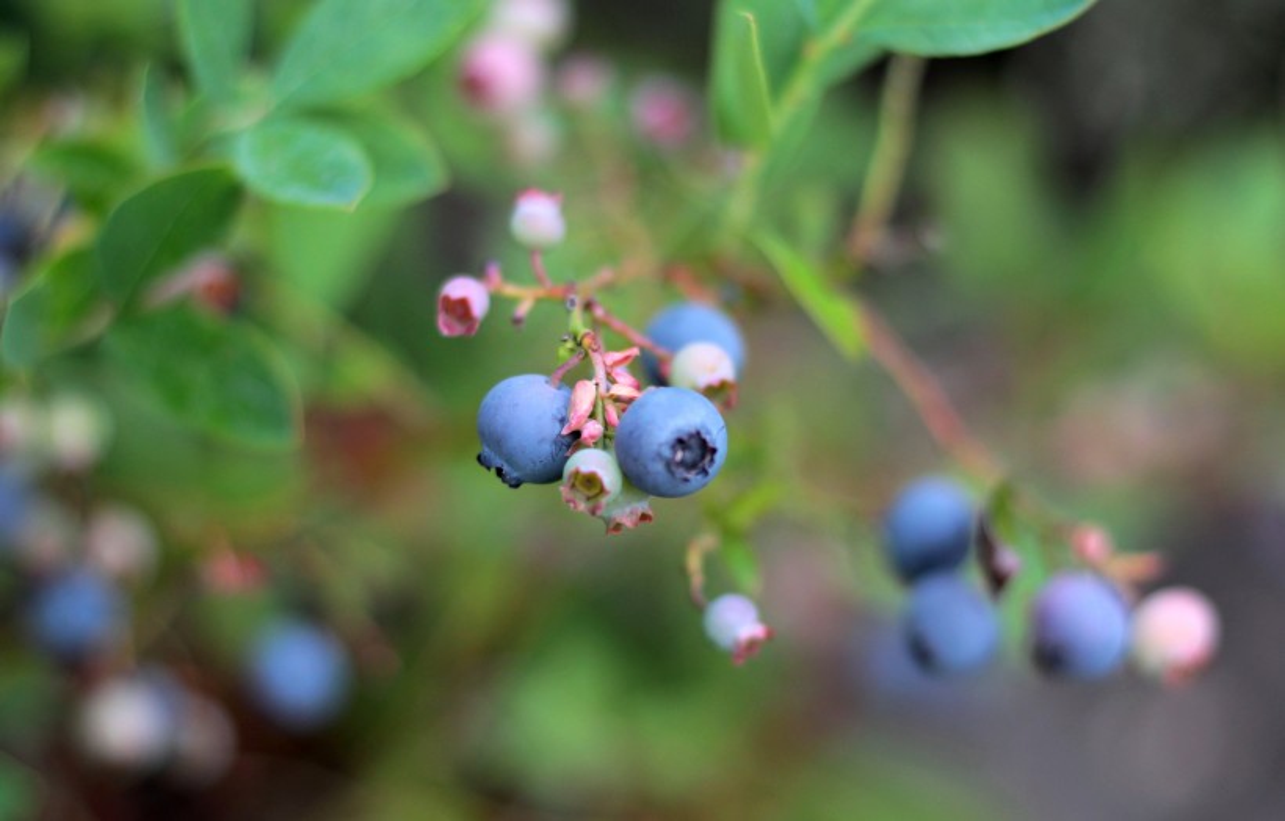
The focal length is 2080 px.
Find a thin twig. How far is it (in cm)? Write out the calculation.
Pixel: (926, 397)
Opposite edges: (857, 303), (992, 481)
Apparent span = √((992 - 857)² + (481 - 303)²) = 223 px
Physical span ≈ 3.0 cm
Distance from the camera = focal length · physical span / apparent span = 2080 · 3.0 / 223 = 28.0 cm
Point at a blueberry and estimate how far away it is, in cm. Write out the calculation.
Pixel: (525, 430)
Opposite edges: (524, 481), (528, 373)
Apparent span = √((528 - 524)² + (481 - 373)²) = 108 px
Physical span ≈ 1.1 cm
Distance from the camera = focal length · physical span / apparent span = 2080 · 1.1 / 108 = 21.2 cm
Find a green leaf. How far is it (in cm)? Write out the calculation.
Pixel: (209, 375)
Opposite edges: (116, 325), (298, 425)
Apparent span = √((298 - 116)² + (425 - 325)²) = 208 px
Physical span ≈ 2.5 cm
Distance from the camera = focal length · physical span / apparent span = 2080 · 2.5 / 208 = 25.0 cm
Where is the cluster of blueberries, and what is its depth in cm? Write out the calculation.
Pixel: (1056, 608)
Opposite edges: (887, 555), (1207, 658)
Apparent span = √((1207 - 887)² + (658 - 555)²) = 336 px
Physical span ≈ 4.1 cm
Distance from the camera = focal length · physical span / apparent span = 2080 · 4.1 / 336 = 25.4 cm
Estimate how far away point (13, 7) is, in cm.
36.3
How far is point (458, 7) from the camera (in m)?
0.24
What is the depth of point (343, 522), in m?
0.34
